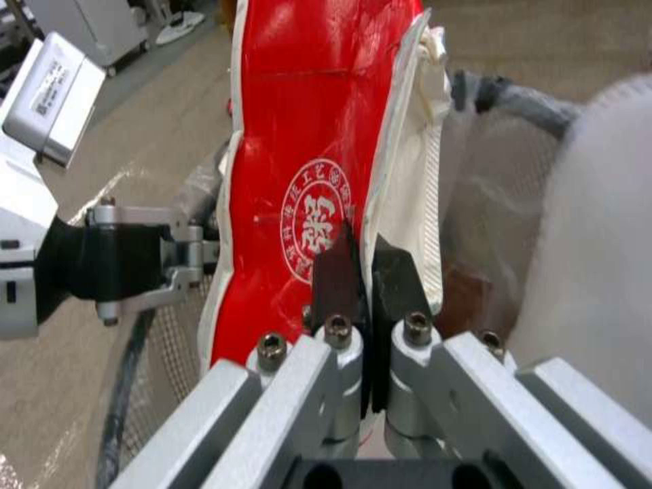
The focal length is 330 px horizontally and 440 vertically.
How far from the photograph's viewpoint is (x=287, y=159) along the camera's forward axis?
0.474 feet

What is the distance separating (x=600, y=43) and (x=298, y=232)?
3.975ft

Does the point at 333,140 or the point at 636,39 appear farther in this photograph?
the point at 636,39

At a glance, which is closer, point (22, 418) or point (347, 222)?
point (347, 222)

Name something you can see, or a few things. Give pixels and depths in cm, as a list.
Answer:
- red wrapper (305, 157): 14.1 cm

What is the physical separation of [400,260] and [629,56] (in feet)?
3.786

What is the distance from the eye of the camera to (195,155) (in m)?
1.154

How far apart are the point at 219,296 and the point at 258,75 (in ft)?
0.249

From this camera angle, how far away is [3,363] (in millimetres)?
805

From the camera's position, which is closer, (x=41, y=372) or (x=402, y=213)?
(x=402, y=213)

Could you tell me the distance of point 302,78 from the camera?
0.466 feet

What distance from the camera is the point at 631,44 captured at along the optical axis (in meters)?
0.904

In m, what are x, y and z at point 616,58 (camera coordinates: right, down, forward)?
(0.773, -0.376, 0.884)

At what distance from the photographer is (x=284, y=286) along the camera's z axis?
140 mm

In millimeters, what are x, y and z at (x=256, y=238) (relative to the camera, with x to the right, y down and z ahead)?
(-31, -2, 147)

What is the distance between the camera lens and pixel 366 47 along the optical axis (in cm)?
12.8

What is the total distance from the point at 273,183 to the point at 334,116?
3.4 centimetres

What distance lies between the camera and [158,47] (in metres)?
2.262
